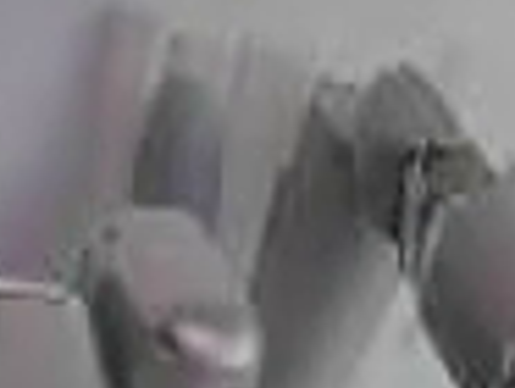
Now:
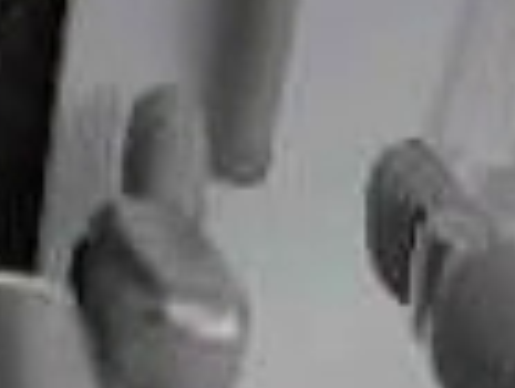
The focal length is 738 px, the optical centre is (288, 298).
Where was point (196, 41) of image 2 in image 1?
out of view
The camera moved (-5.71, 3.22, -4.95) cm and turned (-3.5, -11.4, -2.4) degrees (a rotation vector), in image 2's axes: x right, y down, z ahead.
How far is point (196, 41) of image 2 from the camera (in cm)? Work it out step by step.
Match in image 1: out of view, so can't triangulate
Depth ≈ 14.7 cm
